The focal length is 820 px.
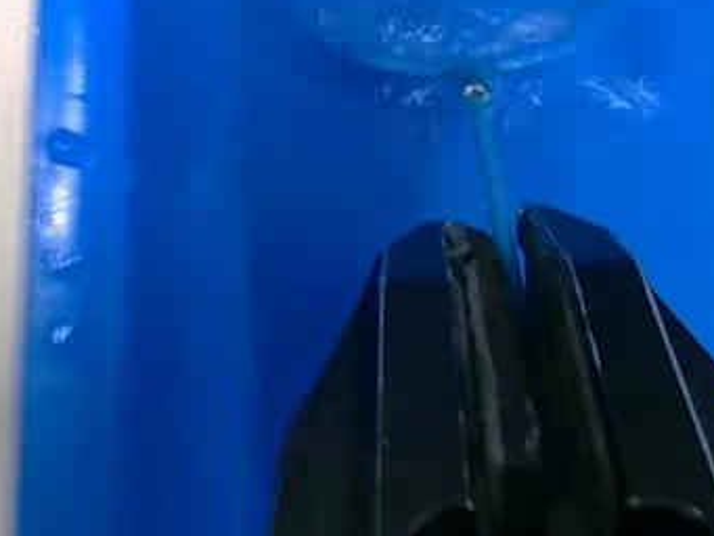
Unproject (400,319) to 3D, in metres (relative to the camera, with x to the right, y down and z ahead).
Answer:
(0.004, 0.004, 0.069)

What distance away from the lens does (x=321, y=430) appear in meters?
0.065

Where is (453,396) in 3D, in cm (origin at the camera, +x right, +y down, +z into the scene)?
(0.7, 0.9, 6.3)

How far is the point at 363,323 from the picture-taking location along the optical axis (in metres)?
0.071

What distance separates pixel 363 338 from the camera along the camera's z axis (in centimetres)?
7.0

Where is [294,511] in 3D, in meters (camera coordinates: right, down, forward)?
(-0.004, 0.017, 0.061)

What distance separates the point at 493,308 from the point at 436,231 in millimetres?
13

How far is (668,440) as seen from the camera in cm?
5.9

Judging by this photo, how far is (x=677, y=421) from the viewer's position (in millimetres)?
60

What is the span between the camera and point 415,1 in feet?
0.472

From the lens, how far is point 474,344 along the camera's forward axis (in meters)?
0.069

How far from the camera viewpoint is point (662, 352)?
65 mm

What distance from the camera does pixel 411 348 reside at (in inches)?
2.60
